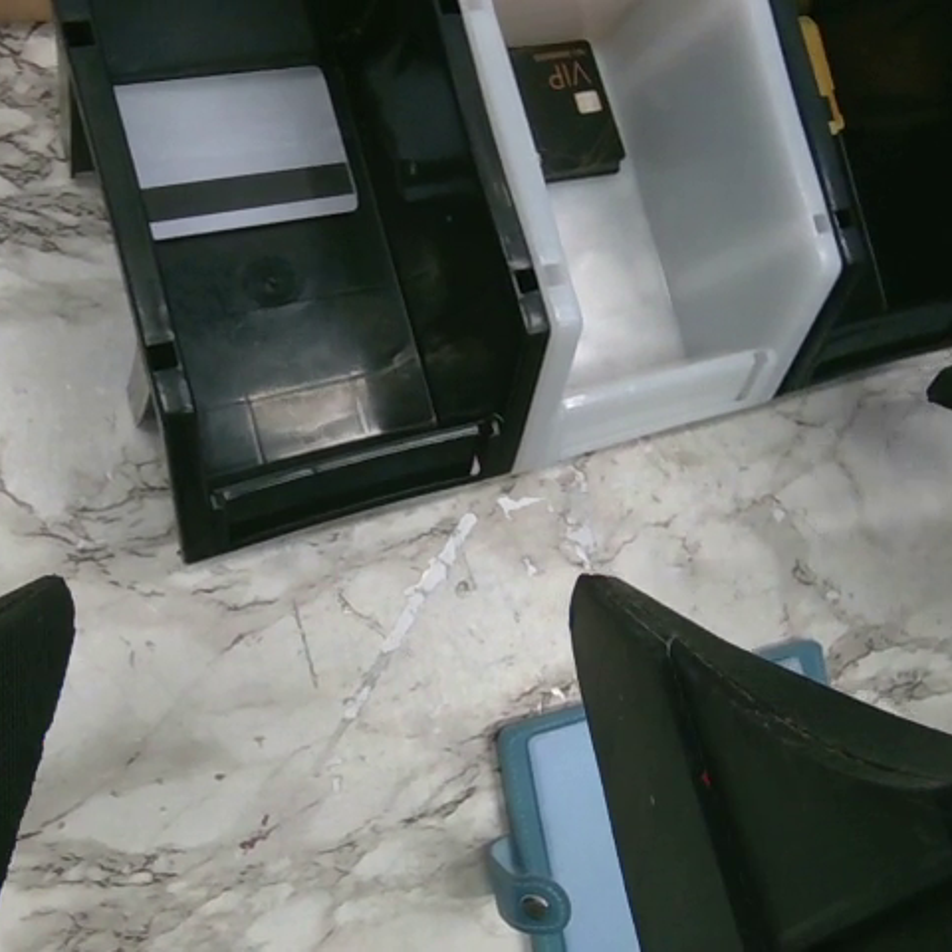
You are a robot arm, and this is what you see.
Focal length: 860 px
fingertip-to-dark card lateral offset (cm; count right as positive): +9.4
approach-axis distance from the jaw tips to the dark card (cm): 26.5
